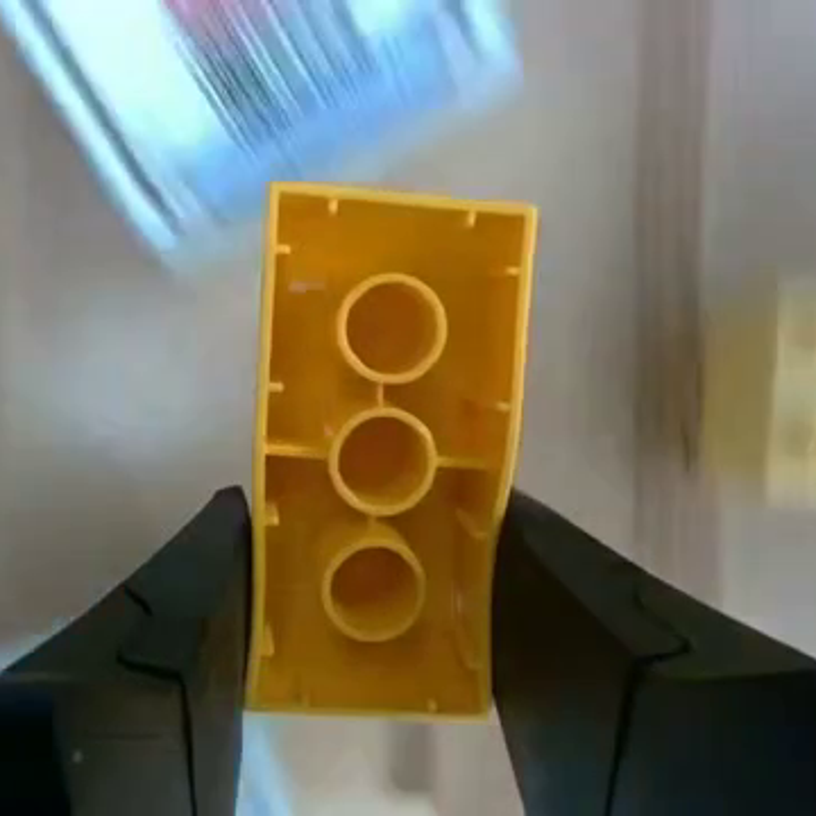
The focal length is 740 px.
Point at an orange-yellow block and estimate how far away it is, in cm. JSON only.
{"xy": [400, 270], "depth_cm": 8.8}
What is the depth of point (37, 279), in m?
0.128
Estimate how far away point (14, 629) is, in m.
0.130
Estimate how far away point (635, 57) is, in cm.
13.1
